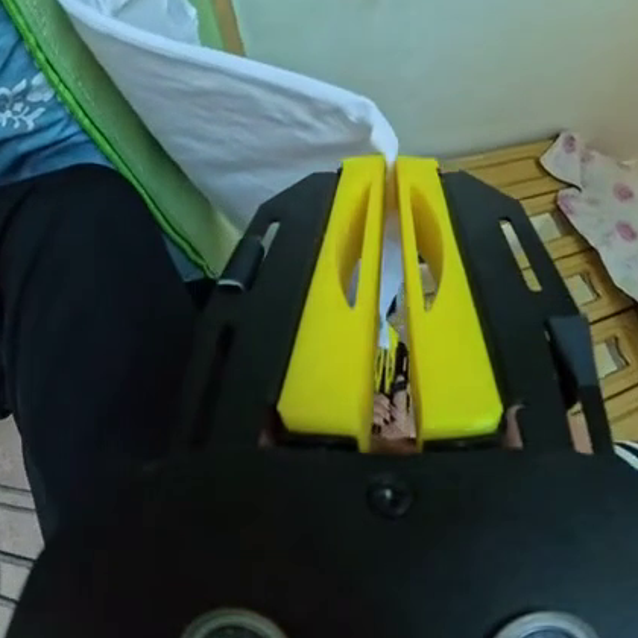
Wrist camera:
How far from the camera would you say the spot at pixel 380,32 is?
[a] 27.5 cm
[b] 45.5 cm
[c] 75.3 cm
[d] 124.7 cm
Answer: d
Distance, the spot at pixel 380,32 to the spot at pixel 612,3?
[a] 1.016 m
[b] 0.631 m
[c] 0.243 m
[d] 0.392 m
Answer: a
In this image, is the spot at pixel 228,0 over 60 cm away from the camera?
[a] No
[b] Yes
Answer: b
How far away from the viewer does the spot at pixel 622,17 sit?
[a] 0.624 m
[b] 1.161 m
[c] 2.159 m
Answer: b
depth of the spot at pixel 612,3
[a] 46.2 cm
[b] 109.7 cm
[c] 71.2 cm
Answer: b
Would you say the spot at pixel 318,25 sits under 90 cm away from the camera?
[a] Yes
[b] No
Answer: b
